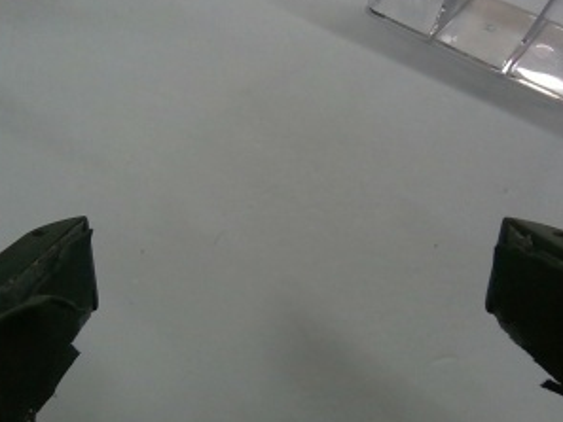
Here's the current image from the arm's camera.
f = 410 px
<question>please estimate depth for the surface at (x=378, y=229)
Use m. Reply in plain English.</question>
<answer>Close to 0.175 m.</answer>
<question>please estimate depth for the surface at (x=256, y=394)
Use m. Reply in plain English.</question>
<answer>Close to 0.142 m.</answer>
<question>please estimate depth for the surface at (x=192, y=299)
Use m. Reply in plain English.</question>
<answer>Close to 0.156 m.</answer>
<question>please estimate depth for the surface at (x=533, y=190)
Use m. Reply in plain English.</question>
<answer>Close to 0.189 m.</answer>
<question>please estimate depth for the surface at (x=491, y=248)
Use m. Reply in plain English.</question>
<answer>Close to 0.174 m.</answer>
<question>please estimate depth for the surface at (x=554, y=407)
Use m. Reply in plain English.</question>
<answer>Close to 0.148 m.</answer>
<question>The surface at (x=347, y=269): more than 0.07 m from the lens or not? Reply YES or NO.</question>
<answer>YES</answer>
